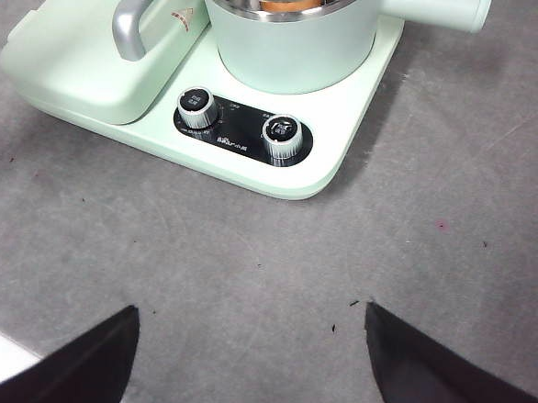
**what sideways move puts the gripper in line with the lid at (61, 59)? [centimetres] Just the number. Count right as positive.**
-17.9

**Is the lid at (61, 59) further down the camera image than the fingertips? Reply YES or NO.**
NO

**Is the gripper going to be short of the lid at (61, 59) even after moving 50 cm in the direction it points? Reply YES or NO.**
NO

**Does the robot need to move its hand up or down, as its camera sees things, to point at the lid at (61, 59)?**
up

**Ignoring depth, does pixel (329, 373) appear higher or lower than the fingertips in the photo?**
lower

